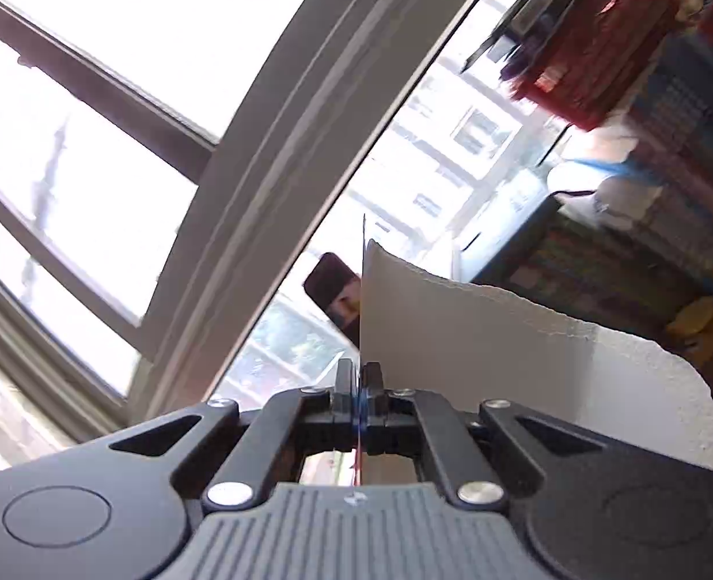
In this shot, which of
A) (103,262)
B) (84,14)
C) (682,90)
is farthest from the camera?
(103,262)

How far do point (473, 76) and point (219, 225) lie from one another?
0.392m

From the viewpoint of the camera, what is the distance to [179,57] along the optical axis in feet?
1.584

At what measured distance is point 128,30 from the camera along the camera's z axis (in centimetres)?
47.2

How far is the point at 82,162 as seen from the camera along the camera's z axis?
23.45 inches

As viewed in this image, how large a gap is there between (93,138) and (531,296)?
2.227 ft

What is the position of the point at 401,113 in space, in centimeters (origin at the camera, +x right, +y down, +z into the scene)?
(6.2, -24.3, 55.6)

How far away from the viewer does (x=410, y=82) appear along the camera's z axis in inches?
17.89

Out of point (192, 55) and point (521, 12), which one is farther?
point (192, 55)

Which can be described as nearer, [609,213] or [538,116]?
[609,213]

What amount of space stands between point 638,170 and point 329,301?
0.410 m

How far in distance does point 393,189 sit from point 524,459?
0.569m

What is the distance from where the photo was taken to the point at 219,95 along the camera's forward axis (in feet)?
1.634

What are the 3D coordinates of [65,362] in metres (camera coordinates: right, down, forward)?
(-0.670, 0.176, 0.818)

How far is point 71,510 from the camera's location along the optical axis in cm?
4.7

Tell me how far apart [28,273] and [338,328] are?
77.3 cm

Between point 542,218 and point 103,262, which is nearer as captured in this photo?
point 542,218

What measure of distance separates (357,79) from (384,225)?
23.4 cm

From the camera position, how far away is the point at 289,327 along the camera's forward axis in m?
0.730

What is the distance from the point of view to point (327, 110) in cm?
47.2

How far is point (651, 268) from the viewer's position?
1.190ft

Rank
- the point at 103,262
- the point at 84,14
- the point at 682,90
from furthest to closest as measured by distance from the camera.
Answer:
the point at 103,262
the point at 84,14
the point at 682,90

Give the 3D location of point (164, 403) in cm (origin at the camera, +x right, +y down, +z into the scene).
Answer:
(-35.8, 21.5, 72.9)
